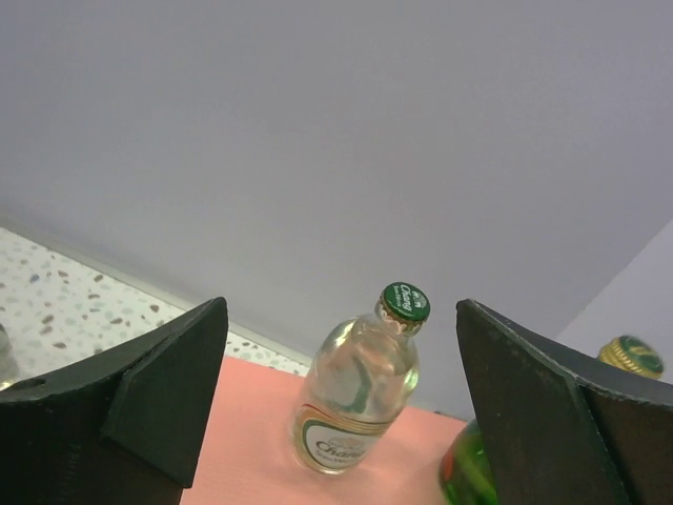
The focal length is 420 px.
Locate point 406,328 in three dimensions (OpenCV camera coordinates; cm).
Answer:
(3.3, 3.8, 22.3)

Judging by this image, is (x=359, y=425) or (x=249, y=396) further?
(x=249, y=396)

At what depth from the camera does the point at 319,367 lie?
256 millimetres

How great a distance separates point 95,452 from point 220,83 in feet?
1.930

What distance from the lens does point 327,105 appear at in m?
0.553

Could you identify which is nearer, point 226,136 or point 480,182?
point 480,182

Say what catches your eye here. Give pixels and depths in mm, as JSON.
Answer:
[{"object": "gold cap", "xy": [631, 356], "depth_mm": 218}]

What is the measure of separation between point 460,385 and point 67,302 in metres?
0.736

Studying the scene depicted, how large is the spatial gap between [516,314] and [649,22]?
16.05 inches

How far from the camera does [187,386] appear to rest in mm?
113

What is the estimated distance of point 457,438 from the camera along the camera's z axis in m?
0.313

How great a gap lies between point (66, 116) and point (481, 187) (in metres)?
0.667

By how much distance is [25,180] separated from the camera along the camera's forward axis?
77.9 centimetres

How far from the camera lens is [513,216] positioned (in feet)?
1.872

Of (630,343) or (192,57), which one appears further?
(192,57)

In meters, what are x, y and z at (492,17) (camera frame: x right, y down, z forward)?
(0.166, -0.271, 0.459)

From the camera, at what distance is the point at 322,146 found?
58.6cm

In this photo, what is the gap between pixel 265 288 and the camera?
767 millimetres
